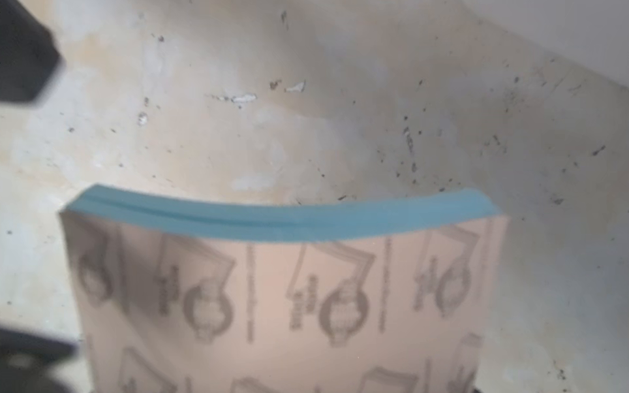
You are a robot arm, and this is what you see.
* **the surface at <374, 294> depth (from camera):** 67 mm.
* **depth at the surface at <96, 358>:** 80 mm.
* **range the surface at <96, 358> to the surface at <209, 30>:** 128 mm.
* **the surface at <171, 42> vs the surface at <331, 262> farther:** The surface at <171, 42>.
